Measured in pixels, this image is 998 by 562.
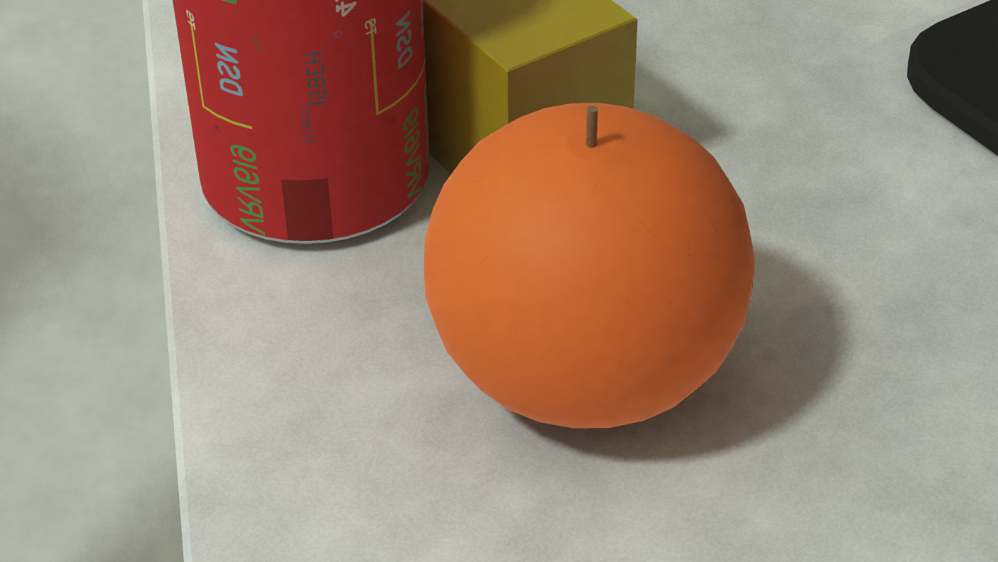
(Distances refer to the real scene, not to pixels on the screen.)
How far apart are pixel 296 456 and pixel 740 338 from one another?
12.0cm

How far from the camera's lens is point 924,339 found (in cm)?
48.4

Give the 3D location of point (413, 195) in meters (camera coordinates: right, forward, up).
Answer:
(-0.024, 0.520, 0.024)

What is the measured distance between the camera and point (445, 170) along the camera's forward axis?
1.769ft

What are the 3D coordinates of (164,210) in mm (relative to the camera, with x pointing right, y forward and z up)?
(-95, 527, 20)

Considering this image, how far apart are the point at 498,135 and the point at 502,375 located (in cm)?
5.8

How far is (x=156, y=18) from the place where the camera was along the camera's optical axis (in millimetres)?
600

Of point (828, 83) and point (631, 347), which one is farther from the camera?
point (828, 83)

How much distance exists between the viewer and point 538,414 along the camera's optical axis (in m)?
0.44

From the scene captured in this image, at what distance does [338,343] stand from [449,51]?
0.285ft

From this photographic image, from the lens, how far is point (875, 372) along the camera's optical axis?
475 millimetres

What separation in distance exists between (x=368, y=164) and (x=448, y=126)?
3.7 centimetres

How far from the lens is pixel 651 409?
434 mm

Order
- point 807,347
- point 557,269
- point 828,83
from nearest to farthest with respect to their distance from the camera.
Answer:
point 557,269 → point 807,347 → point 828,83

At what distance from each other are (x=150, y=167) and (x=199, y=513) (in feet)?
3.71

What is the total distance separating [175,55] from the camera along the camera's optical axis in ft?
1.92

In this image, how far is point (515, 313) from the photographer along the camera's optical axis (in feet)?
1.37

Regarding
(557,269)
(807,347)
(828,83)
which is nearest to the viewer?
(557,269)

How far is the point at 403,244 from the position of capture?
515 mm

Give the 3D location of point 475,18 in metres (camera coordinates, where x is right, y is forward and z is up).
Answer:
(-0.006, 0.501, 0.071)

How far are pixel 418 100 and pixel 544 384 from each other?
0.372ft

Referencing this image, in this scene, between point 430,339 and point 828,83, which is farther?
point 828,83
